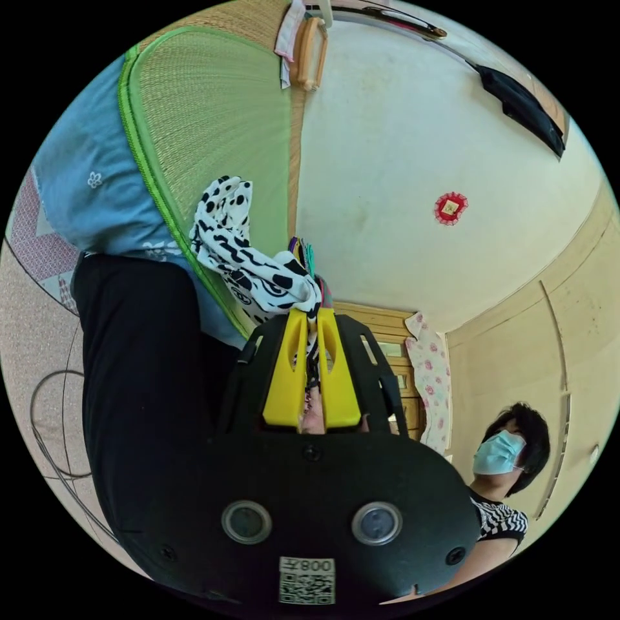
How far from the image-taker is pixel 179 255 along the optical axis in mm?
266

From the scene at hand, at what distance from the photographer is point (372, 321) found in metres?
2.097

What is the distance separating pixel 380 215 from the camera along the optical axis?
1152 millimetres

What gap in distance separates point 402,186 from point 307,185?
637mm

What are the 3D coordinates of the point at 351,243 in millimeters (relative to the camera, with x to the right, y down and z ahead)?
(323, -606, 1436)

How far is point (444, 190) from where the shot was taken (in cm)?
83.8

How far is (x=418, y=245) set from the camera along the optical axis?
1.281m

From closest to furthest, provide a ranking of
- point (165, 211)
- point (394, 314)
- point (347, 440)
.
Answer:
point (347, 440), point (165, 211), point (394, 314)

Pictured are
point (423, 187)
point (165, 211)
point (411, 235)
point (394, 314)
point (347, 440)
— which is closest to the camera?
point (347, 440)

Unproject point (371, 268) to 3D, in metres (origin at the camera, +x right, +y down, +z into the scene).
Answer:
(0.550, -0.451, 1.625)

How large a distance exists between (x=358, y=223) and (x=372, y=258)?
0.373 m

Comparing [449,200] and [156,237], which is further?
[449,200]

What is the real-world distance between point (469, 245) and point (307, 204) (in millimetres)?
1349

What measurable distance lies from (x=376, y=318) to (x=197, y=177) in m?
2.149

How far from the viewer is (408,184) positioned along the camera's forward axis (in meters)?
0.896

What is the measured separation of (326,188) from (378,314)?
1540 millimetres

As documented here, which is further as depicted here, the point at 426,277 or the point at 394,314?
the point at 394,314

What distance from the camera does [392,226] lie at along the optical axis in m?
1.204

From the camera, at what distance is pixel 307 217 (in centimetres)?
128.7

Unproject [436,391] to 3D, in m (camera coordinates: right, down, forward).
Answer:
(1.361, 0.812, 1.627)

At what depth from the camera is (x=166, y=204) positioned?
18.0 centimetres

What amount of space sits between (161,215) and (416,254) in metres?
1.661

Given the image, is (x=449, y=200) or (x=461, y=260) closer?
(x=449, y=200)
